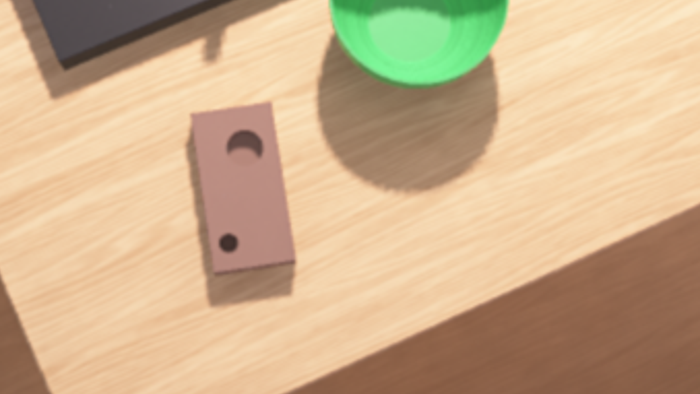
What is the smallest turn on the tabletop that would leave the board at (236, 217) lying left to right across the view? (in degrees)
81
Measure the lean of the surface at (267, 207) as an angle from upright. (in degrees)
90
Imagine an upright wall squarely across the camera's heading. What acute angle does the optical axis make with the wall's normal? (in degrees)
80
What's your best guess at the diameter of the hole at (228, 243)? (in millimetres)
12
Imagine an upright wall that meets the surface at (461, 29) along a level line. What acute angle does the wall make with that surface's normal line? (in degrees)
40
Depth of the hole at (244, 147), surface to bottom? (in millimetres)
9
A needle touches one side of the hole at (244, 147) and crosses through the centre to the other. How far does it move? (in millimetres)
23
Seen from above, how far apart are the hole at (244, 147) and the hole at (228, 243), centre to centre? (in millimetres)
59
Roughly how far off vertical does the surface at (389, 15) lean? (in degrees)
90
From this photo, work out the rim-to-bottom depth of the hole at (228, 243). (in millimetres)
14
